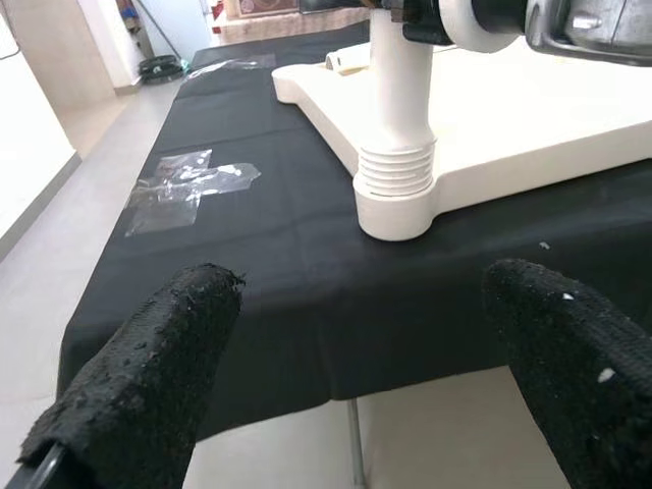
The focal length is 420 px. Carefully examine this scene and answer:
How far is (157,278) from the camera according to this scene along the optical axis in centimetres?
28.6

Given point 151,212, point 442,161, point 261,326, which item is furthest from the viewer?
point 151,212

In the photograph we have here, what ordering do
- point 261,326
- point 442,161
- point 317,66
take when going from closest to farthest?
point 261,326
point 442,161
point 317,66

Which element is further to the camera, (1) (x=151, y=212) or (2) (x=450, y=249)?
(1) (x=151, y=212)

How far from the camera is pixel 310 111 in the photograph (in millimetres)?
470

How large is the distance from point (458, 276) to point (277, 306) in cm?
11.6

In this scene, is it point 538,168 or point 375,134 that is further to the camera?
point 538,168

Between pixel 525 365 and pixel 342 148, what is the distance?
318 mm

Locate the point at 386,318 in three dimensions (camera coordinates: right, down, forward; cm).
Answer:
(3.7, 4.6, 26.6)

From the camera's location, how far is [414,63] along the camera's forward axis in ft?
0.77

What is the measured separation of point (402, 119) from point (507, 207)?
109mm

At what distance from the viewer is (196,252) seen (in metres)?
0.31

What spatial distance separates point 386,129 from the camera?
0.26 meters

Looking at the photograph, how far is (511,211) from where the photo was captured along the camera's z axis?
299 millimetres

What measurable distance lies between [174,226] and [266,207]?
7.6 cm

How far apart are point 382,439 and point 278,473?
225mm

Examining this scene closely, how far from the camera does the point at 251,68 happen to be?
0.71 meters

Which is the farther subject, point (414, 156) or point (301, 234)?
point (301, 234)

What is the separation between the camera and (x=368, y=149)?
0.26m

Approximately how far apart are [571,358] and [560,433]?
0.046 ft

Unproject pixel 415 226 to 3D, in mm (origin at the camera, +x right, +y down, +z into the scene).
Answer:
(58, -14, 280)

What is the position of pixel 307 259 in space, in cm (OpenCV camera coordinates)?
(-1.6, 0.9, 28.6)

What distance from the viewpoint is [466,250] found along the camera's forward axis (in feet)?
0.89
